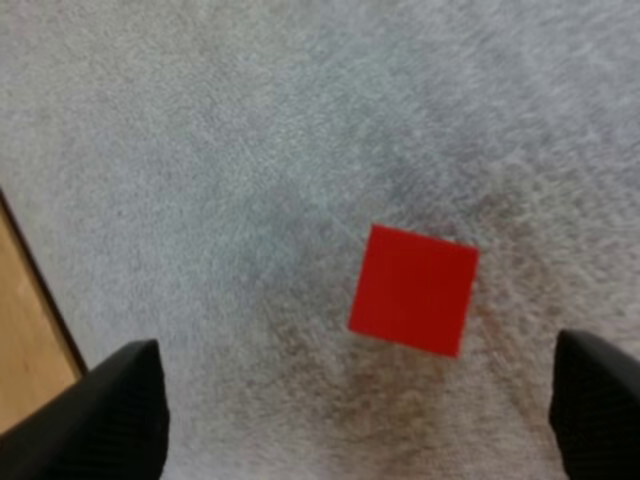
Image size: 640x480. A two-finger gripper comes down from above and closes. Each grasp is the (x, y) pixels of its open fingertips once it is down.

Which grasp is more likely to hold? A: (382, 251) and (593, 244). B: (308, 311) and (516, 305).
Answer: B

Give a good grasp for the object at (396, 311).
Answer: [[334, 276], [489, 314]]

